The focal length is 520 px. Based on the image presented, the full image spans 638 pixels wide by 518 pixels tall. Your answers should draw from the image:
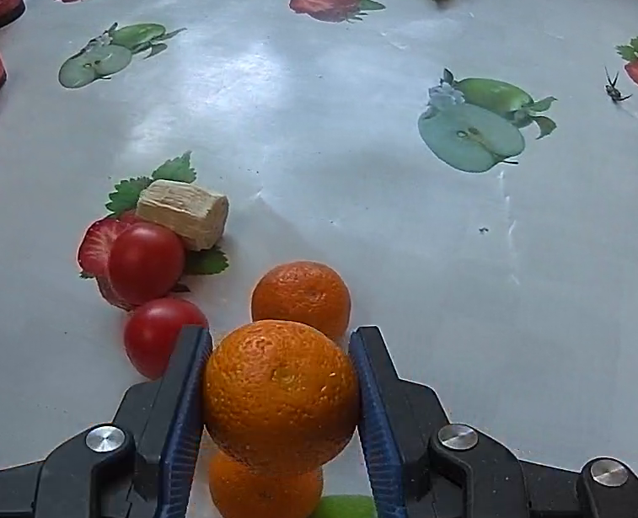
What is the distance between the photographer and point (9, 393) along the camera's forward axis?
7.32 inches

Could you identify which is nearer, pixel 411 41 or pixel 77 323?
pixel 77 323

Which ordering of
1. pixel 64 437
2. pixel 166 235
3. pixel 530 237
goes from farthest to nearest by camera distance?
pixel 530 237 → pixel 166 235 → pixel 64 437

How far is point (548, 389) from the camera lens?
0.605ft

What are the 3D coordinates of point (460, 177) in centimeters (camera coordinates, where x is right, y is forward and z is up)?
(7.2, 25.3, 4.0)

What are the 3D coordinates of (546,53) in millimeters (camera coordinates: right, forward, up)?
(165, 324, 141)

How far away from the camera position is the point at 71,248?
233 mm

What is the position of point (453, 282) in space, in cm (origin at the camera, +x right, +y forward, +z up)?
(5.7, 21.7, -1.1)

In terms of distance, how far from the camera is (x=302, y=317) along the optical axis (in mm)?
180

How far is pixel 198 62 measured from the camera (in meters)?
0.33

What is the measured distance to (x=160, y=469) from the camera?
7.3 centimetres

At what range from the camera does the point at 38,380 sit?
19.1 cm

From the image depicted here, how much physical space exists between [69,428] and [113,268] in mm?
69

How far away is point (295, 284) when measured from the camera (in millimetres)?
183

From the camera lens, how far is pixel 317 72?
1.023ft

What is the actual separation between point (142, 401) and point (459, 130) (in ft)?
0.78

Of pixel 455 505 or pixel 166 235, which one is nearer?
pixel 455 505

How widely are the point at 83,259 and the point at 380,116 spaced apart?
0.18 meters

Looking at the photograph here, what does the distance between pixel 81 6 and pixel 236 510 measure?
0.46 metres

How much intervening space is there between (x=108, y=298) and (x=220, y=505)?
4.37 inches

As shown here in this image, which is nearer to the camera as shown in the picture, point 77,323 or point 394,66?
point 77,323

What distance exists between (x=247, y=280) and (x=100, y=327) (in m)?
0.07

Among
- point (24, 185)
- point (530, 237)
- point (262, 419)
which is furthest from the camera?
point (24, 185)
